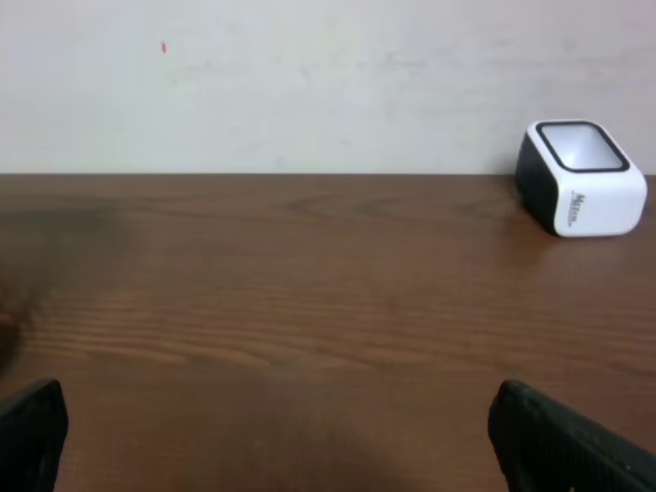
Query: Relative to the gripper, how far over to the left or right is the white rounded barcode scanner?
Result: Estimate: 28.9 cm right.
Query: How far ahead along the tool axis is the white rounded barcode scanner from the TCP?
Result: 33.1 cm more.
